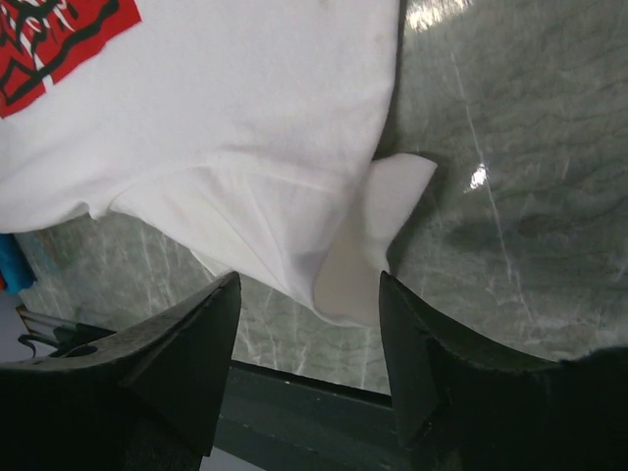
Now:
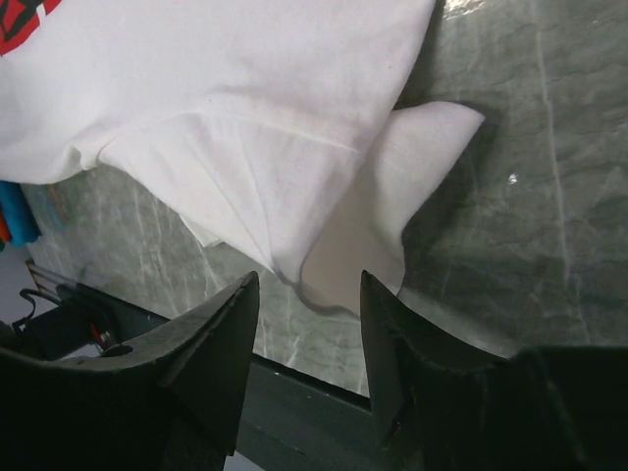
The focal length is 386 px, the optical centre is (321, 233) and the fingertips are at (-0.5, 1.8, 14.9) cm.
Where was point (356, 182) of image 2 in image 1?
[348, 217]
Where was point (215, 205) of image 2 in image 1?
[229, 240]
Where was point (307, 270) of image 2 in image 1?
[318, 288]
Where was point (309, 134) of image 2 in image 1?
[309, 184]
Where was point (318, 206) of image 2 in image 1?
[320, 238]
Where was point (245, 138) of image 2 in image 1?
[255, 188]
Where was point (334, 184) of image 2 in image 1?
[331, 221]
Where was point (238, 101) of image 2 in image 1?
[246, 158]
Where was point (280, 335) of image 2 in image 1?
[288, 347]
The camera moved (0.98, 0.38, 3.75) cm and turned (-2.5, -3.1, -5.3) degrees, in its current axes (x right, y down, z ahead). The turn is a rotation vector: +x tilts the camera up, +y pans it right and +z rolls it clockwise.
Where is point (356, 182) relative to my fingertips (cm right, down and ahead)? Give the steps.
Match in image 1: (348, 217)
Lens distortion: small, but the shift is too small to rely on once the turn is undone
Depth ≈ 13.0 cm
Right of the camera = (x - centre x) · depth / focal length = (356 - 321) · 13.0 / 386 = 1.2 cm
Down from the camera = (y - centre y) · depth / focal length = (182 - 233) · 13.0 / 386 = -1.7 cm
Offset = (right, down, depth) - fingertips = (1.2, -1.7, 13.0) - (-0.5, 1.8, 14.9) = (1.7, -3.5, -1.9) cm
Between the fingers? no
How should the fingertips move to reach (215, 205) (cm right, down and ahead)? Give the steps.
Match in image 1: (229, 240)
Lens distortion: small
Corrected for the turn = (229, 240) rotated by (2.5, 3.1, 5.3) degrees = (251, 216)
Disparity in x = 251 - 215 = 36 px
Pixels from centre = 251 - 321 = -70 px
Depth = (focal length · move right - pixels from centre · move ahead) / disparity = (386 · 0.98 - (-70) · 3.75) / 36 = (378.28 - (-262.5)) / 36 = 640.78 / 36 = 17.8 cm
Right of the camera = (x - centre x) · depth / focal length = (215 - 321) · 17.8 / 386 = -4.9 cm
Down from the camera = (y - centre y) · depth / focal length = (205 - 233) · 17.8 / 386 = -1.3 cm
Offset = (right, down, depth) - fingertips = (-4.9, -1.3, 17.8) - (-0.5, 1.8, 14.9) = (-4.4, -3.1, 2.9) cm
Between the fingers? no
